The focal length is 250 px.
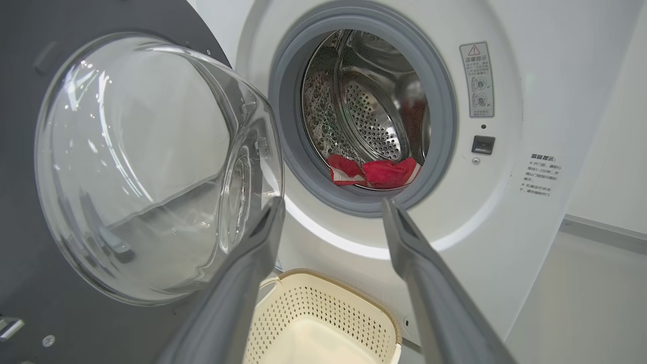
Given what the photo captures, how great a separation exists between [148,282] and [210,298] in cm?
20.2

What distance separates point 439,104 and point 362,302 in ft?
1.193

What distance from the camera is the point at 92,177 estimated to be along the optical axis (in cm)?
17.1

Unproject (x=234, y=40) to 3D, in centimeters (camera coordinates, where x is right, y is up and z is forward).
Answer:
(-14.0, 25.2, 38.8)

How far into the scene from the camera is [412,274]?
0.079m

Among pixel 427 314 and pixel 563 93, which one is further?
pixel 563 93

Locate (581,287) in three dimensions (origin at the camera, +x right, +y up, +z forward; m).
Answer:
(0.638, -0.215, 0.581)

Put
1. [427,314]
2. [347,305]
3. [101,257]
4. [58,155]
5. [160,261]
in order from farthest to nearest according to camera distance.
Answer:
[347,305] → [160,261] → [101,257] → [58,155] → [427,314]

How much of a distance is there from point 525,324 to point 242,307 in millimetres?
697

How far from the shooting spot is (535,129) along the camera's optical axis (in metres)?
0.233

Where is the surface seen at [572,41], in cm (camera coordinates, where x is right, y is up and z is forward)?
(20.7, 13.2, 19.3)

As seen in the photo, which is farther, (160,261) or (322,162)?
(322,162)

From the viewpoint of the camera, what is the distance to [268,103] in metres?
0.335

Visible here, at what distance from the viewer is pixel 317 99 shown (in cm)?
68.2

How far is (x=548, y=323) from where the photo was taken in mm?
520

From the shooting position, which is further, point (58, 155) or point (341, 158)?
point (341, 158)

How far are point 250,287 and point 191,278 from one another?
0.219m

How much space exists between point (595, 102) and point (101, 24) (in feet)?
1.331

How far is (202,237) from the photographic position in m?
0.250

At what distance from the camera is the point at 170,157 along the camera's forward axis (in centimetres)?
22.2

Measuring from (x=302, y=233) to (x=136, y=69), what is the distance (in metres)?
0.387

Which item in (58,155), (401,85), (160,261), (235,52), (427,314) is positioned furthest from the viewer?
(401,85)

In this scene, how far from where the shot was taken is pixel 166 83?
22.2 centimetres
